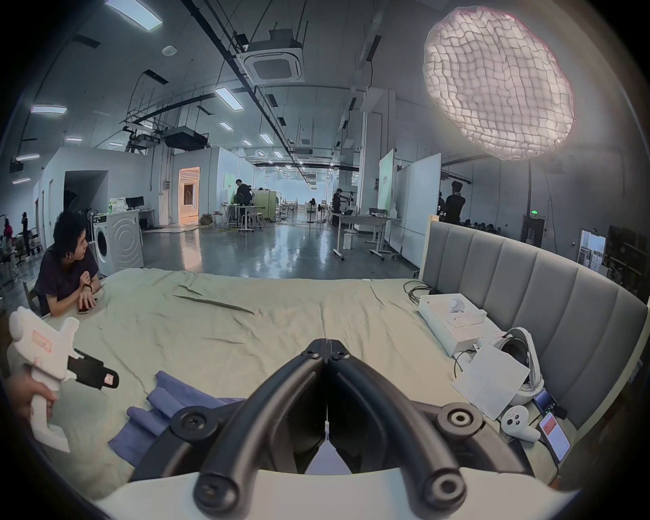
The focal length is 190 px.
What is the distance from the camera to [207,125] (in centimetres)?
507.7

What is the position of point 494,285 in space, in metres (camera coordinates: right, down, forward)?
(0.615, 0.093, 0.519)

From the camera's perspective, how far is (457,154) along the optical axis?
19.558ft

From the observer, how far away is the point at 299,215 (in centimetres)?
671.7

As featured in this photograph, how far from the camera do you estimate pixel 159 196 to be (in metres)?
5.056

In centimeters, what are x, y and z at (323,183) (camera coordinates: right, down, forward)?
(-4.4, -282.2, 675.4)

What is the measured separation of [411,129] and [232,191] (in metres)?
7.038

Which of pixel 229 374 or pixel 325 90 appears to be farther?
pixel 325 90

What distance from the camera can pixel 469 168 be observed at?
5.900 meters

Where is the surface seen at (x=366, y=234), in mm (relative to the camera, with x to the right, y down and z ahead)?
(1261, -780, 5700)

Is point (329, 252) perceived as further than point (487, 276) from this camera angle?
Yes

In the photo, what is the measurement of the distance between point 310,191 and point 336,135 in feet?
8.622

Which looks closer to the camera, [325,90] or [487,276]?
[487,276]

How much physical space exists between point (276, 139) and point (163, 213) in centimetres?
521.3

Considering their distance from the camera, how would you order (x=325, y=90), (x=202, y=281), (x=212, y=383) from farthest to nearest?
1. (x=325, y=90)
2. (x=202, y=281)
3. (x=212, y=383)

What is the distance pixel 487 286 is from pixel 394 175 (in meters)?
3.634

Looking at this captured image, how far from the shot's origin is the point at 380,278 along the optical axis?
8.035 ft

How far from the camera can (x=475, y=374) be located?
12.88 inches

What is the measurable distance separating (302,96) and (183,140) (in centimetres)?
436.1

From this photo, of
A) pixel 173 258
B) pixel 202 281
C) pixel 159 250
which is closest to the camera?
pixel 202 281

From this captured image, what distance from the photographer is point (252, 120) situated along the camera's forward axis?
5502mm

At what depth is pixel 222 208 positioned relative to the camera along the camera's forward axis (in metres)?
6.068

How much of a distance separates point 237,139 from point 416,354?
8444 mm
